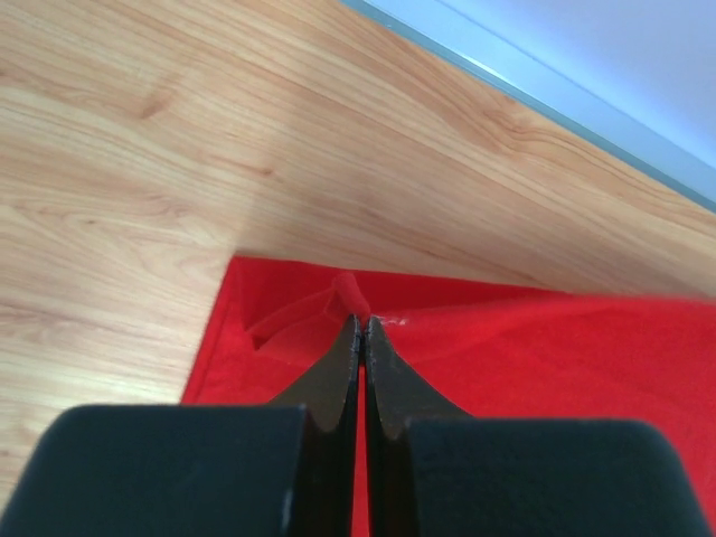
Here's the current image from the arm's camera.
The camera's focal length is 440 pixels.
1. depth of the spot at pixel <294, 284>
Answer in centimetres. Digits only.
23.0
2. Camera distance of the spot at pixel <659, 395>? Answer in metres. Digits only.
0.317
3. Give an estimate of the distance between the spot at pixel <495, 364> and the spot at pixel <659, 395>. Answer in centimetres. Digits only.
14.1
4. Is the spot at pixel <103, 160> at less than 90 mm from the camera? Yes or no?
No
